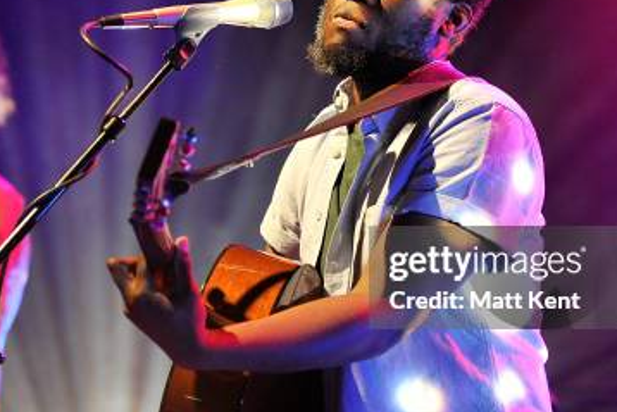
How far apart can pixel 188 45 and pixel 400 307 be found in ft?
3.03

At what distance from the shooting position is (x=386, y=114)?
2756 mm

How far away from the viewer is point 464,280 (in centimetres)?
237

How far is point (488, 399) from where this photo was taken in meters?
2.50

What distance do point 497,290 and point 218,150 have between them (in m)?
3.61

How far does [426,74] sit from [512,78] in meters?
3.00

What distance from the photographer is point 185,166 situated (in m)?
2.13

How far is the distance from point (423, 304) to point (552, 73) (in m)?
3.51

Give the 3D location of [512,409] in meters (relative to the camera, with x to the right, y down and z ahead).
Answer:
(0.45, 0.45, 2.51)

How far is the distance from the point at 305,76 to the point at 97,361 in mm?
1865

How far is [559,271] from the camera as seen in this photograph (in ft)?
14.3

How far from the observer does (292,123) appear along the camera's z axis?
228 inches

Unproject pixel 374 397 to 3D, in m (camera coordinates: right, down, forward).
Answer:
(0.15, 0.42, 2.52)

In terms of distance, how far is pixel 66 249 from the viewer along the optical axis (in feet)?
19.7

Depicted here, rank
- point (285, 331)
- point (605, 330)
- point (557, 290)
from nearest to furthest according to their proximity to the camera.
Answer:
1. point (285, 331)
2. point (557, 290)
3. point (605, 330)

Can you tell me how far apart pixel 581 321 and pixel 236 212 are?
179 cm

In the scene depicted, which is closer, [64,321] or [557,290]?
[557,290]

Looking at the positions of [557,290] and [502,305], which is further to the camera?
[557,290]

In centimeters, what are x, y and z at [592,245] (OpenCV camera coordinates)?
(133, 18, 535)

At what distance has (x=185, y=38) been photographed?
2809mm

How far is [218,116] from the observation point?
19.4ft

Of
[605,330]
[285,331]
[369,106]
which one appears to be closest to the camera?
[285,331]

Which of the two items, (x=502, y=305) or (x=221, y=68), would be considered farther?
(x=221, y=68)
